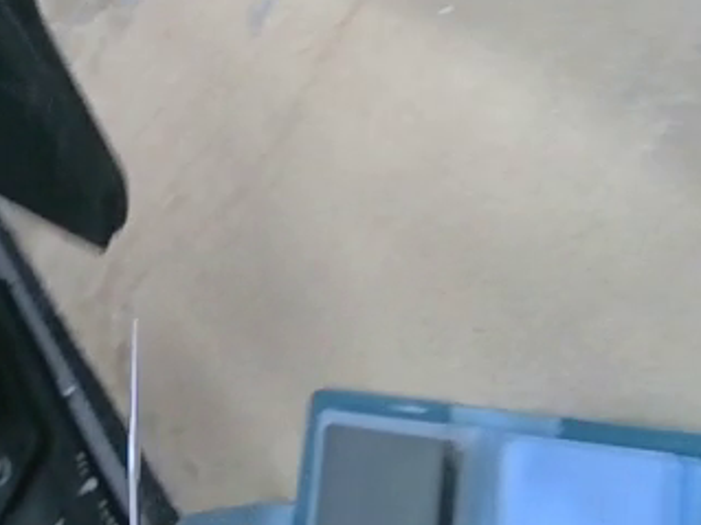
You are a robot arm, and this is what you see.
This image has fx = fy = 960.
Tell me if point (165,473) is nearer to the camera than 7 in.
Nope.
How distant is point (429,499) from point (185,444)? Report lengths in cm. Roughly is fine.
14 cm.
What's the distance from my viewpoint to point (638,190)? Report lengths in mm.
271 mm.
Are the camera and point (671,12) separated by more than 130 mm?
Yep.
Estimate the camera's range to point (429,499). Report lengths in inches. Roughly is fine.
11 in.
